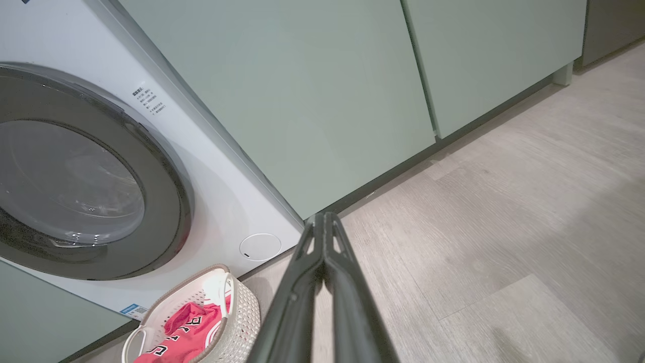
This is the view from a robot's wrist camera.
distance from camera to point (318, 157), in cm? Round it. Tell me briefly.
In camera coordinates, point (318, 157) has a depth of 60 centimetres.

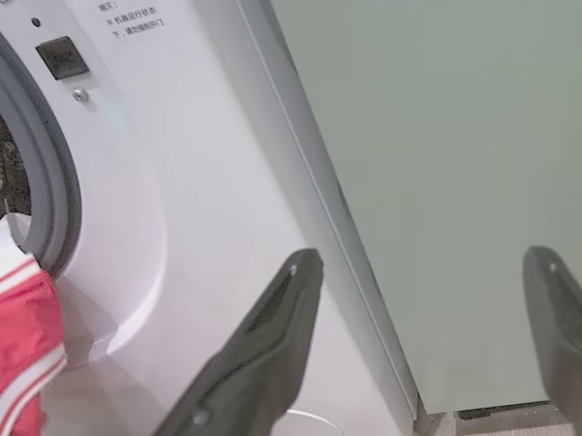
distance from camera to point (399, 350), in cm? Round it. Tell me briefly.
In camera coordinates, point (399, 350) has a depth of 47 centimetres.

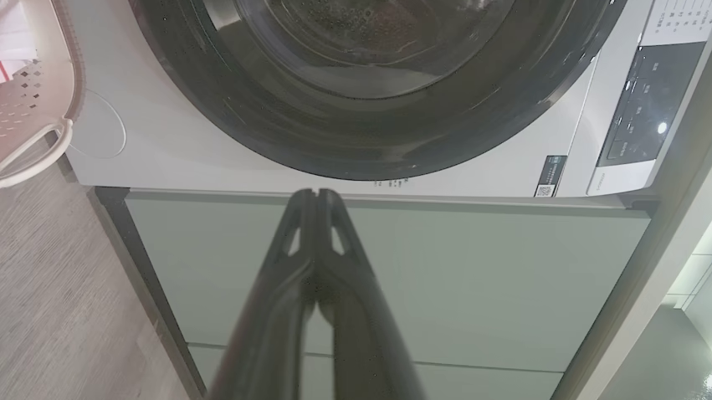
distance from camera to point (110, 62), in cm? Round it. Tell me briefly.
In camera coordinates, point (110, 62) has a depth of 50 centimetres.

